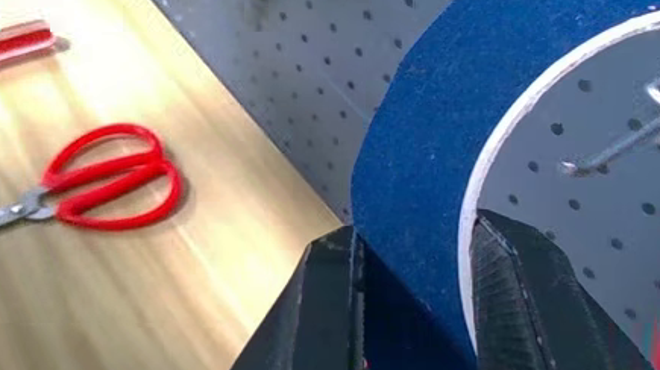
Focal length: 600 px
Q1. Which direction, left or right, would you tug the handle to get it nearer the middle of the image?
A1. right

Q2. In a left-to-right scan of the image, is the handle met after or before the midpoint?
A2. before

